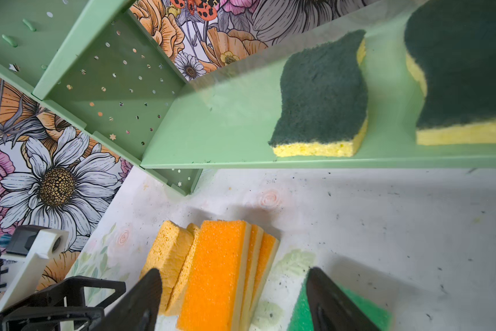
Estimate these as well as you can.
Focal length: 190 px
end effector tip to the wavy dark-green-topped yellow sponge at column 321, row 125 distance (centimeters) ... 11.3
